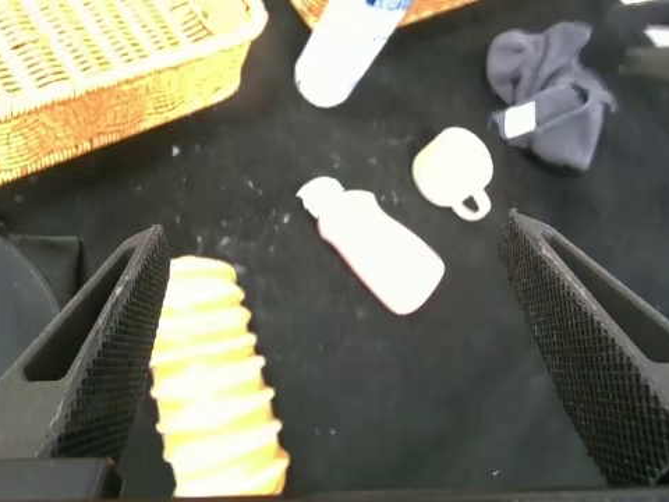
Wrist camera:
(1) Could you estimate how far the ridged bread loaf located at (215, 377) is from the camera? Use a full sentence.
Solution: The ridged bread loaf located at (215, 377) is at a depth of 23.4 cm.
(2) Is the pink bottle located at (379, 257) out past 58 cm from the camera? True or false?
Solution: false
(3) Tell me the distance between the pink bottle located at (379, 257) and the ridged bread loaf located at (215, 377). Use a full sentence.
Solution: Measured point to point, the pink bottle located at (379, 257) and the ridged bread loaf located at (215, 377) are 14.2 cm apart.
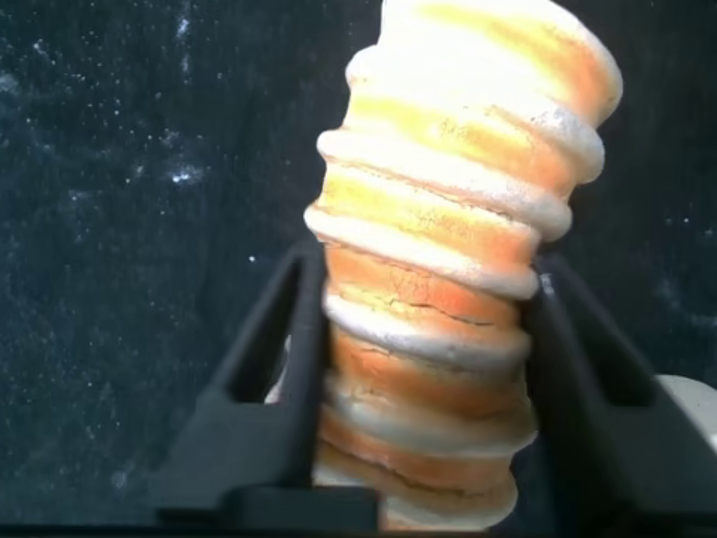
(4) Could you estimate how far the ridged bread roll located at (454, 224) is from the camera? Use a full sentence.
Solution: The ridged bread roll located at (454, 224) is at a depth of 10.0 cm.
(5) Is pixel (468, 33) out past 6 cm from the camera? True or false?
Solution: true
(6) Tell me the distance between pixel (623, 384) and the ridged bread roll located at (454, 224). Use a full sentence.
Solution: Measured point to point, pixel (623, 384) and the ridged bread roll located at (454, 224) are 4.6 cm apart.
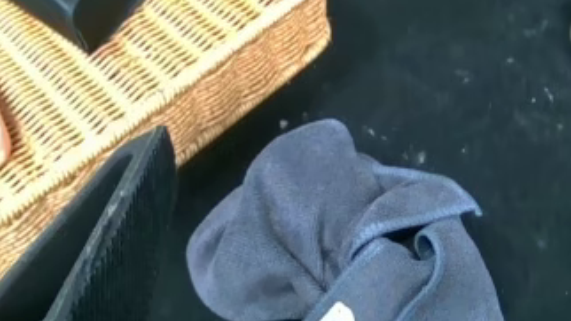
(7) Could you estimate how far the cloth located at (343, 259) is from the camera? Use a full sentence.
Solution: The cloth located at (343, 259) is at a depth of 26.6 cm.
(8) Is pixel (45, 190) out past 20 cm from the camera? True or false?
Solution: true
(9) Tell me the distance between pixel (343, 307) and the cloth located at (343, 259). Use a full sentence.
Solution: Measured point to point, pixel (343, 307) and the cloth located at (343, 259) are 2.2 cm apart.
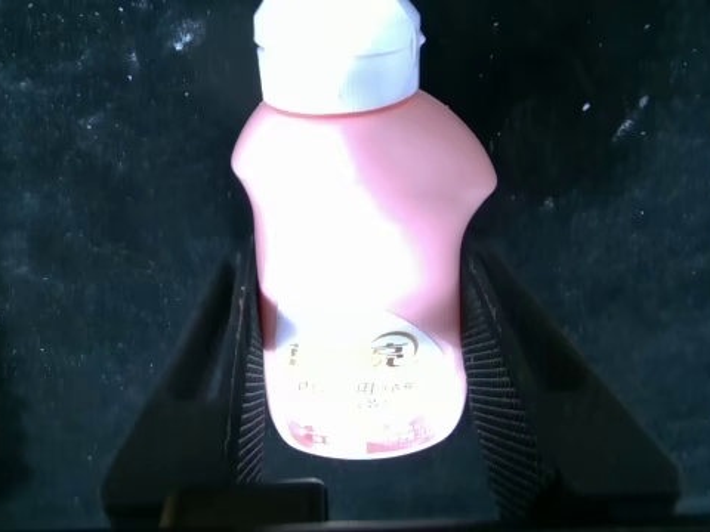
(10) Could you estimate how far the pink bottle located at (354, 176) is from the camera? Use a full sentence.
Solution: The pink bottle located at (354, 176) is at a depth of 8.2 cm.
(11) Is pixel (684, 429) out past 10 cm from the camera? True or false?
Solution: true
(12) Tell me the distance between the pink bottle located at (354, 176) and pixel (524, 481). Use a full sentence.
Solution: Measured point to point, the pink bottle located at (354, 176) and pixel (524, 481) are 5.5 cm apart.
